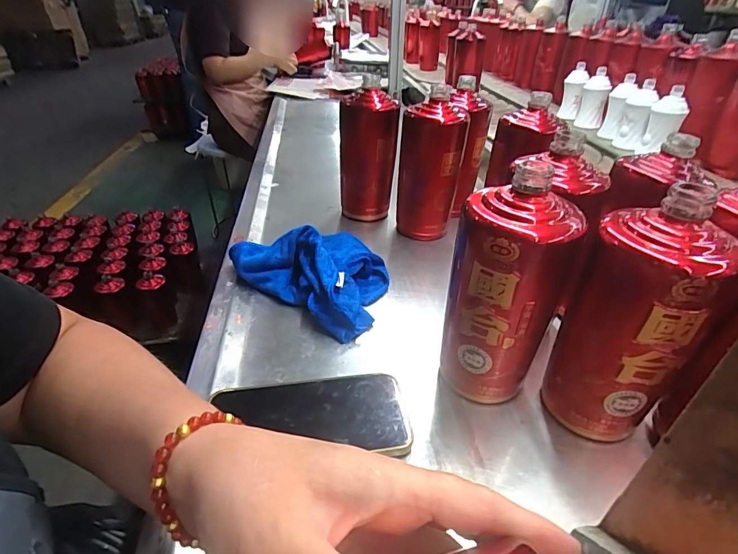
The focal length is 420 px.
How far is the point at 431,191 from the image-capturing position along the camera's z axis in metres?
0.558

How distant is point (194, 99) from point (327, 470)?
1.696 meters

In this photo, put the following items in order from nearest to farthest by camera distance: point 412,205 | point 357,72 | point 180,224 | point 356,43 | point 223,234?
point 412,205 → point 180,224 → point 357,72 → point 223,234 → point 356,43

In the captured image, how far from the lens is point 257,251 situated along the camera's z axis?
0.494 m

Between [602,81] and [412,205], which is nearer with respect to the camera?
[412,205]

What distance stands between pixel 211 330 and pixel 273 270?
0.099 m

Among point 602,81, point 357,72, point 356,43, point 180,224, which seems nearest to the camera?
point 602,81

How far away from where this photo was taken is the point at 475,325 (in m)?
0.319

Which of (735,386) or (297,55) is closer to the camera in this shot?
(735,386)

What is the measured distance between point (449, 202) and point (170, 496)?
0.488 meters

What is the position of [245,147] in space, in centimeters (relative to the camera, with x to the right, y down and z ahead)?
(-46.2, -48.2, 155.3)

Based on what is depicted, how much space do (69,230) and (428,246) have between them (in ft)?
4.300

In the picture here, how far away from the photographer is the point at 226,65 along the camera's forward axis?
1311 millimetres

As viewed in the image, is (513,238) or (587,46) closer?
(513,238)

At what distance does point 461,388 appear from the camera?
36.3 cm

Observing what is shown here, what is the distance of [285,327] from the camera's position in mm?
435

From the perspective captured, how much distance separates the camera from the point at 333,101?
130.9 centimetres

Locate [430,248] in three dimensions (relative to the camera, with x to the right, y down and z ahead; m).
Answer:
(0.086, -0.040, 0.587)

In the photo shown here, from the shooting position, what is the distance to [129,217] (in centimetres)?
148.1

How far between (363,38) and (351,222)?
208.0 centimetres

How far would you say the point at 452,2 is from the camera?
2.415 m

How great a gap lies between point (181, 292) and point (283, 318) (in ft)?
3.731

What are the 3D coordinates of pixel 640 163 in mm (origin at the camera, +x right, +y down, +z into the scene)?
(245, -102, 380)
